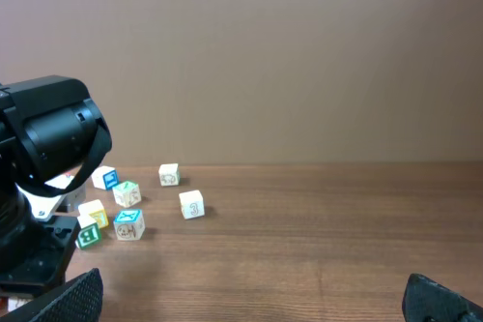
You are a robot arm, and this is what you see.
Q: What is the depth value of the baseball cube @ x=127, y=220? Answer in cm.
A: 40.9 cm.
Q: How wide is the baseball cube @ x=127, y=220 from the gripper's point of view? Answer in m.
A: 0.038 m.
